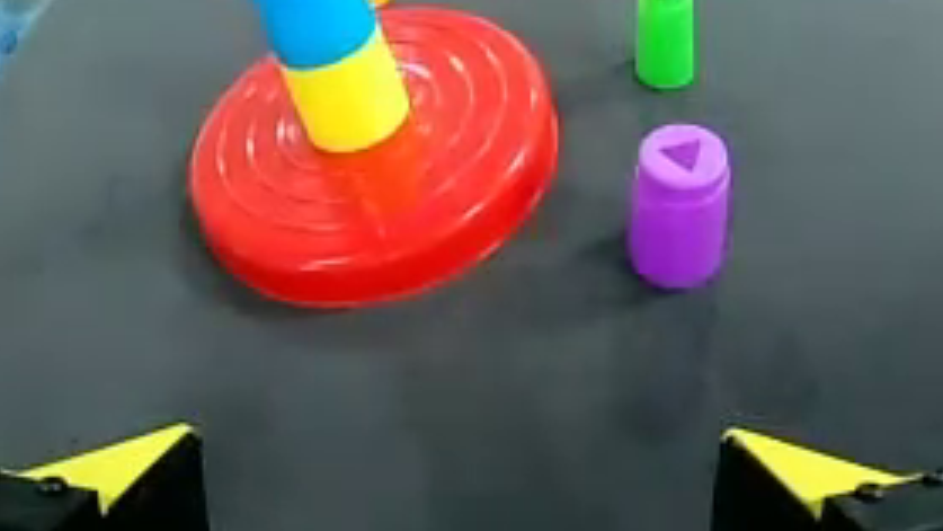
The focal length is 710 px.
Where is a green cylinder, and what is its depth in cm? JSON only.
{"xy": [667, 38], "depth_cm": 30.2}
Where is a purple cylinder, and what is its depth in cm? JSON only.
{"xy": [681, 180], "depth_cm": 21.8}
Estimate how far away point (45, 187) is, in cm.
36.5
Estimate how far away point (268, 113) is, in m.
0.33
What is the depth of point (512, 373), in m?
0.24
